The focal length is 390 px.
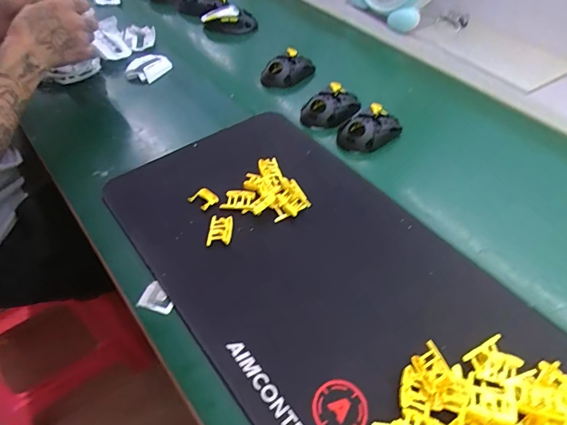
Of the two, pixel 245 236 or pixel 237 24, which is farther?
pixel 237 24

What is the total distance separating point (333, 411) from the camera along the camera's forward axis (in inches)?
13.44

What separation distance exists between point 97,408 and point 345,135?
34.07 inches

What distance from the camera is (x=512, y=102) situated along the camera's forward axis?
0.738 meters

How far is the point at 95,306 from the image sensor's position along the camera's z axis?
86.1 cm

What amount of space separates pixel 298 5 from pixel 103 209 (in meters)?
0.772

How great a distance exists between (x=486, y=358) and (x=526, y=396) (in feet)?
0.135

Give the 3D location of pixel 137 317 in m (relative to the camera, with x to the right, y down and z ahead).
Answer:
(-0.152, 0.109, 0.403)

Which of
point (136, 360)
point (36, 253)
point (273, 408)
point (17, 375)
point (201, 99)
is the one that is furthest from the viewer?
point (17, 375)

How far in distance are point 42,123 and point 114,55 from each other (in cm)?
19.8

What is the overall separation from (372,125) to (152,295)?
0.400 meters

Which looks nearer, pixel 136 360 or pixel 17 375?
pixel 136 360

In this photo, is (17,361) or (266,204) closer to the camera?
(266,204)

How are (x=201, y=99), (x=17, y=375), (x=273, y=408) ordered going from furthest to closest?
(x=17, y=375), (x=201, y=99), (x=273, y=408)

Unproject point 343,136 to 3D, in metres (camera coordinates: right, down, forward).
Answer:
(0.093, -0.120, 0.608)

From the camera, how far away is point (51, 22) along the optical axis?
1.621 feet

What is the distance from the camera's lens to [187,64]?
2.502 ft

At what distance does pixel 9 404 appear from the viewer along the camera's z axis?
32.18 inches

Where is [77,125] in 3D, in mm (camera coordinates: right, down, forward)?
(-348, -147, 654)

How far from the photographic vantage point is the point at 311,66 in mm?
742

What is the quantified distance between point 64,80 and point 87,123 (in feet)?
0.279

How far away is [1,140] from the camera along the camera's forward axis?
0.481 metres

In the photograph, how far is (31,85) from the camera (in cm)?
51.5
